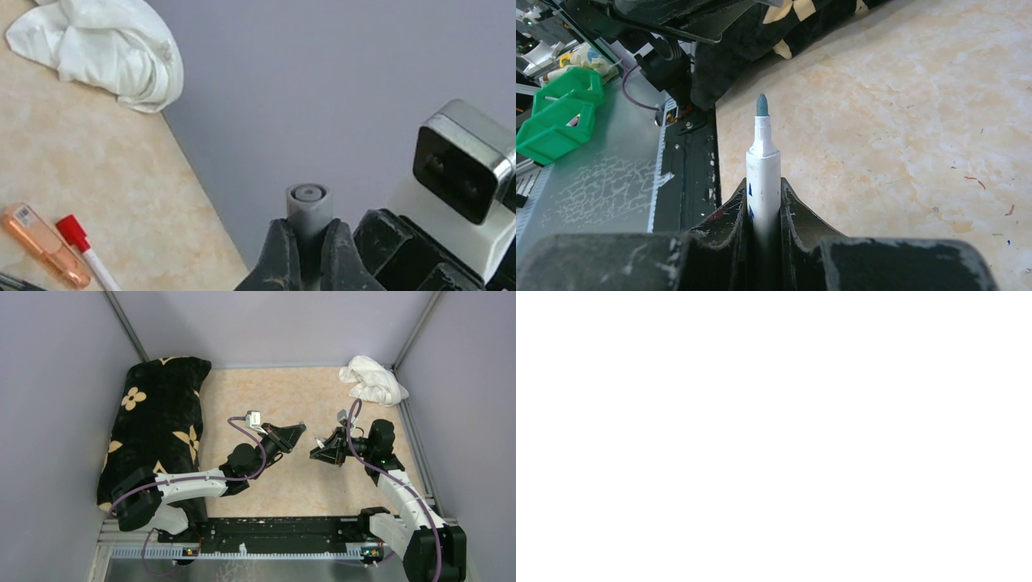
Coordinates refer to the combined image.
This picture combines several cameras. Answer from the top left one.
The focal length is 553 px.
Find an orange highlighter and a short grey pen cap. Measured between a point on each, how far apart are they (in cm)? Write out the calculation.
Orange highlighter: pixel (45, 245), depth ≈ 43.0 cm
Short grey pen cap: pixel (309, 207), depth ≈ 13.7 cm
Offset across the image ≈ 21.6 cm
Depth offset = 43.0 − 13.7 = 29.3 cm
Distance = √(offset across the image² + depth offset²) = √(21.6² + 29.3²) = 36.4 cm
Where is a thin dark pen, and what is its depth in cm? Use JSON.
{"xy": [12, 283], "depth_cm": 39.5}
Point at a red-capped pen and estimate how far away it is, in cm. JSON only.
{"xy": [94, 264], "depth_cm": 46.8}
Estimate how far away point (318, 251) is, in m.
0.12
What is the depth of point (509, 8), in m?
0.63
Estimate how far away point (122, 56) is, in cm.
61.9
